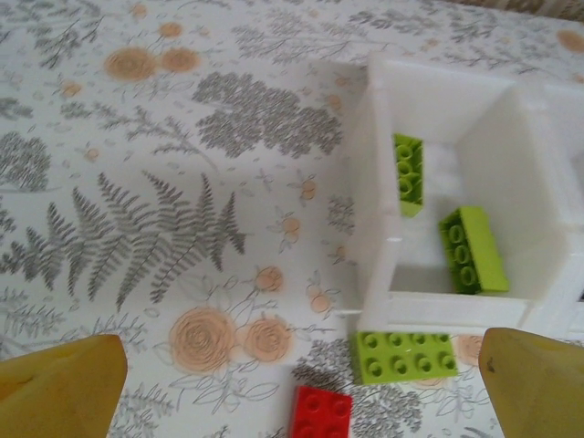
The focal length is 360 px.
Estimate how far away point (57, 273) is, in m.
0.225
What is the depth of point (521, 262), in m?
0.233
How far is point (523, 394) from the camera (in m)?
0.077
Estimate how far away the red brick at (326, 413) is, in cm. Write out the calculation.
True size ≈ 3.3 cm
Endpoints: (293, 411), (350, 416)
Size in the image = √((350 − 293)² + (416 − 411)²) = 57 px
Depth = focal length × true size / size in the image = 360 × 3.3 / 57 = 20.8 cm
